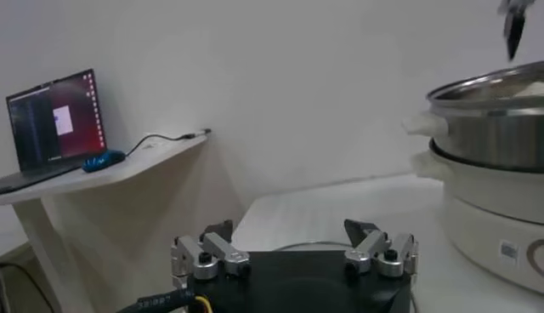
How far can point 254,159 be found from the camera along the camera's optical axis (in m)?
0.779

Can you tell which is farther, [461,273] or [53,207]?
[53,207]

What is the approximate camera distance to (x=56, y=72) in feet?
2.778

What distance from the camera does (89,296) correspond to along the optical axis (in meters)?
1.072

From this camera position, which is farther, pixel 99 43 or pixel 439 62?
pixel 99 43

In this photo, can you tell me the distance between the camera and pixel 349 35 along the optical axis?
2.114ft

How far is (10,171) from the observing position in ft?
3.278

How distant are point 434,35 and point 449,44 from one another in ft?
0.124

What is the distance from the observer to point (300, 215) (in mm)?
625

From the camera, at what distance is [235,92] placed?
2.426 ft

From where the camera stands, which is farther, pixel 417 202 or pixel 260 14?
pixel 260 14

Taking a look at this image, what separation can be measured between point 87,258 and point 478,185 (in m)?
1.206

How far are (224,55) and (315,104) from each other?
26.6 cm

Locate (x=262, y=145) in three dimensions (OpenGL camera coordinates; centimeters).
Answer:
(-3.4, 3.6, -76.4)

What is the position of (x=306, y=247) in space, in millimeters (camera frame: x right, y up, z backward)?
(57, -157, -499)

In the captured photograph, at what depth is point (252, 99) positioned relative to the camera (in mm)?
734

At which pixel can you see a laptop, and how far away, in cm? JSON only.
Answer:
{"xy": [56, 123], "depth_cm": 86.6}

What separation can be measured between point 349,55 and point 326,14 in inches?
4.27
